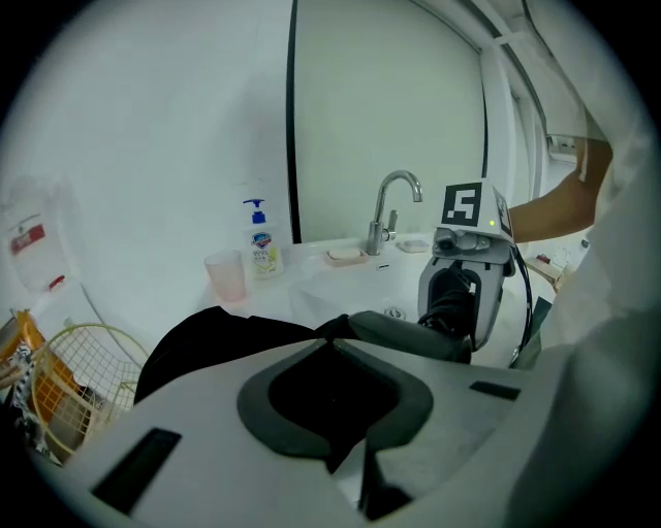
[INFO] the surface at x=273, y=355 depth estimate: 3.1 inches
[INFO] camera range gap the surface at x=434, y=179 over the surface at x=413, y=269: 7.2 inches
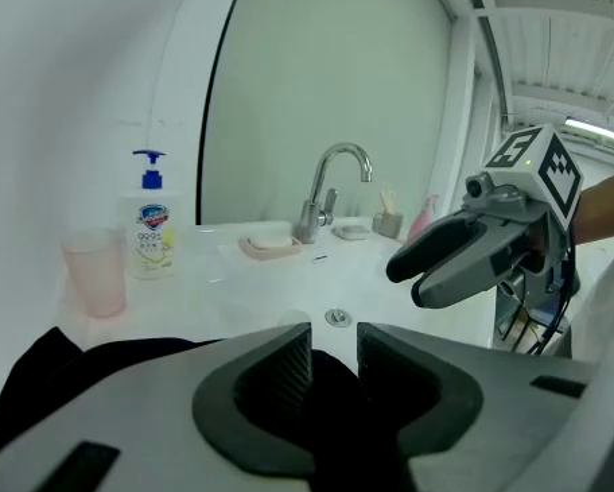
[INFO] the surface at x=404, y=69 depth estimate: 30.9 inches
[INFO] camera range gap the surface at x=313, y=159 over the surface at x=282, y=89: 6.7 inches
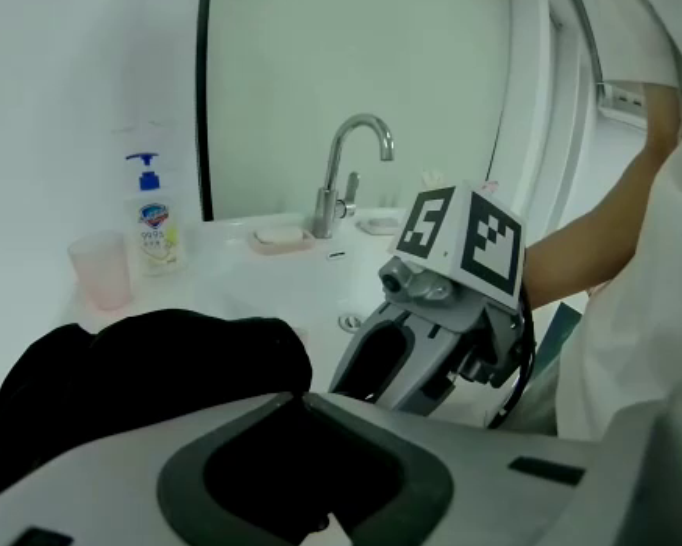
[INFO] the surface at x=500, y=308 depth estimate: 5.4 inches
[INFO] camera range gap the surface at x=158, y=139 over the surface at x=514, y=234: 6.2 inches
